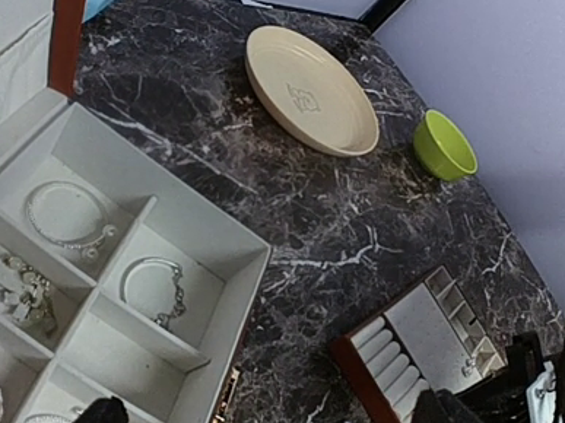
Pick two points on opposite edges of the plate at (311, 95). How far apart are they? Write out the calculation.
True size ≈ 19.3 cm
Edges: (251, 35), (367, 150)
Apparent size = √((367 - 251)² + (150 - 35)²) = 163 px
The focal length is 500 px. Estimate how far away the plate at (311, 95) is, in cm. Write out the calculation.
Distance from the camera = focal length · true size / apparent size = 500 · 19.3 / 163 = 59.2 cm
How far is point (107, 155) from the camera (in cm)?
32.5
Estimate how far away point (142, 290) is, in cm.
32.3
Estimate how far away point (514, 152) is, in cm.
83.1
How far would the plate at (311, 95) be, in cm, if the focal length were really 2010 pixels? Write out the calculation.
Distance from the camera = focal length · true size / apparent size = 2010 · 19.3 / 163 = 238.0 cm
